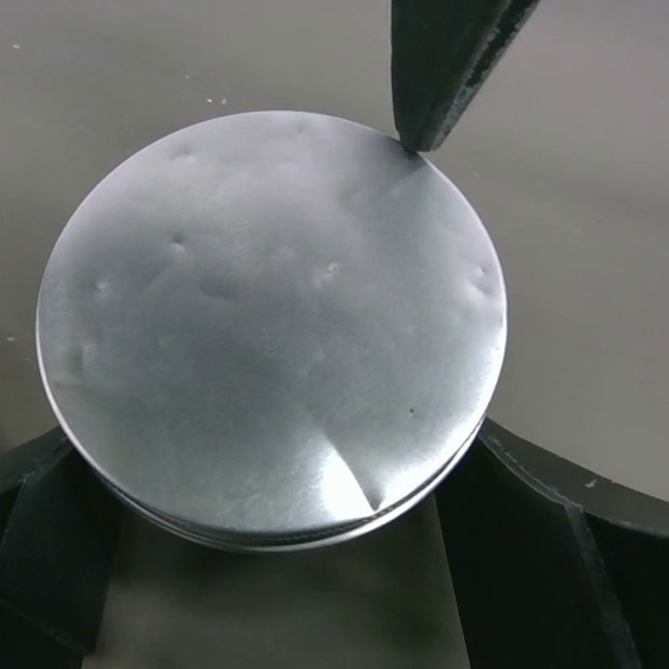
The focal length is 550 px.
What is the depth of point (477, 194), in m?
0.18
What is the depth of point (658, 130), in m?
0.19
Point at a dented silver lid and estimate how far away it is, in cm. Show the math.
Pixel: (271, 310)
Edges: (38, 331), (505, 331)
Span in the image = 505 - 38 = 467 px
Real span ~ 7.7 cm
Distance = focal length * real span / span in the image = 550 * 7.7 / 467 = 9.1 cm
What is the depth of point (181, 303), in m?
0.09
